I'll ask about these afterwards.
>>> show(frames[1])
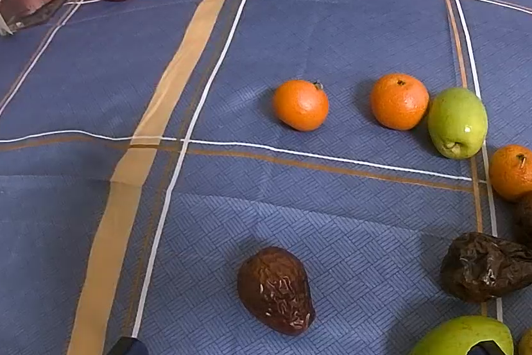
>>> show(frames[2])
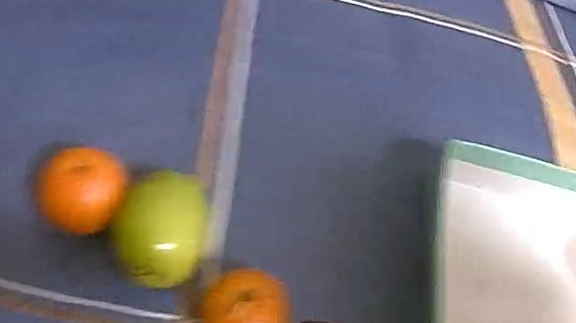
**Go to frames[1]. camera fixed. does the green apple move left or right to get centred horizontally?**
left

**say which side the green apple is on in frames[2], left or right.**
left

